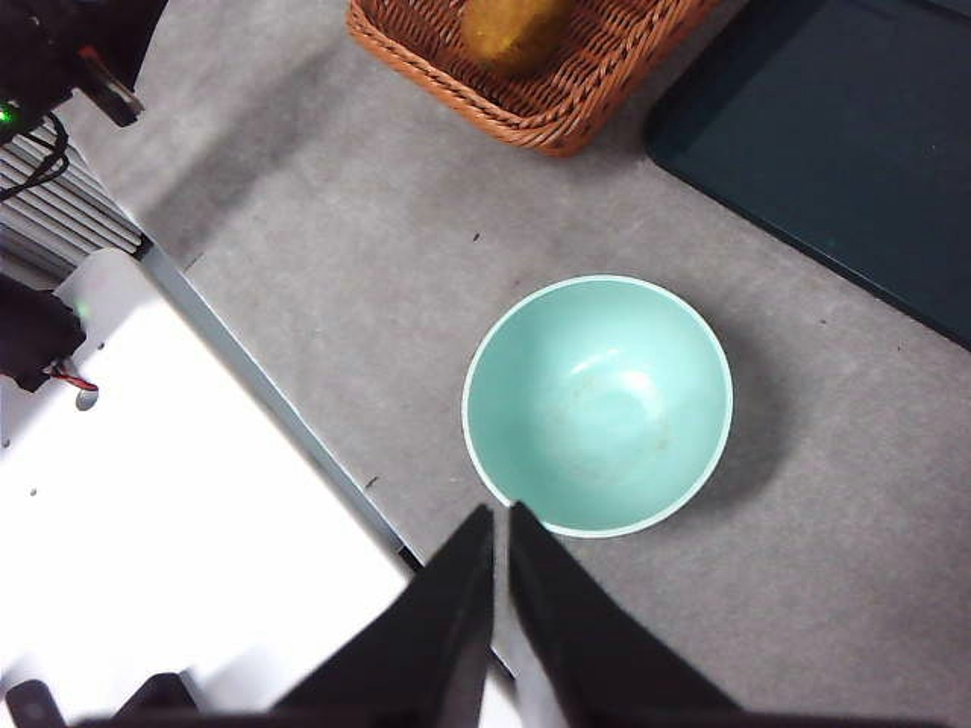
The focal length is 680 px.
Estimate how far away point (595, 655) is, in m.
0.075
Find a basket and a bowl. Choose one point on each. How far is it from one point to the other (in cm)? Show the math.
Basket: pixel (551, 112), depth ≈ 34.9 cm
Bowl: pixel (598, 390), depth ≈ 35.3 cm
Gap in the image plane ≈ 14.4 cm
Depth gap = 35.3 - 34.9 = 0.4 cm
Straight-line distance = √(gap in the image plane² + depth gap²) = √(14.4² + 0.4²) = 14.4 cm
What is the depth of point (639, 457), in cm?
32.9
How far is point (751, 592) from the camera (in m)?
0.304
